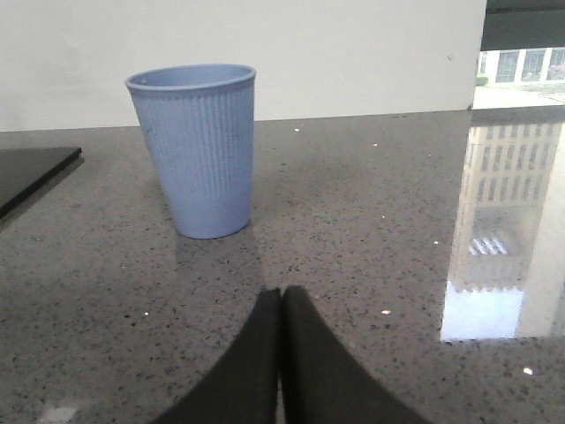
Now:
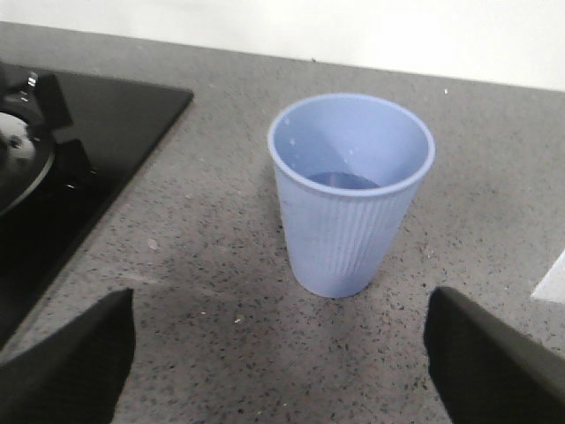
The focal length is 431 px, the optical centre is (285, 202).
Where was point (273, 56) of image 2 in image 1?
hidden
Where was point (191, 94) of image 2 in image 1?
[78, 150]
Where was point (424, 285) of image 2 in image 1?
[293, 218]
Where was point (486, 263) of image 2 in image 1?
[342, 199]
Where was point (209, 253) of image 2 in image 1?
[96, 233]
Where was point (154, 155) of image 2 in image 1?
[42, 189]
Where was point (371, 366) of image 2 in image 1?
[250, 267]
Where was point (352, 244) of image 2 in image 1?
[209, 151]
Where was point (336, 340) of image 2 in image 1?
[219, 260]
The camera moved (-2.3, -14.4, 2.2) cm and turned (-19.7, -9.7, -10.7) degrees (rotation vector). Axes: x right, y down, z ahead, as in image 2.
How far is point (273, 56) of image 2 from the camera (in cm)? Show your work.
Same point in image 1: hidden, so can't triangulate
Depth ≈ 48.6 cm
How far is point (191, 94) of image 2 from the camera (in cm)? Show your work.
Same point in image 1: (78, 150)
Lens distortion: small
Without the rotation = (78, 150) rotated by (19.7, 9.7, 10.7) degrees = (171, -39)
Disparity in y = -39 − 94 = -133 px
Pixels from centre = -39 − 202 = -241 px
Depth = (focal length × move down − pixels from centre × move ahead) / disparity = (431 × (-14.4) − (-241) × 2.2) / (-133) = (-6206.4 − (-530.2)) / (-133) = -5676.2 / (-133) = 42.7 cm
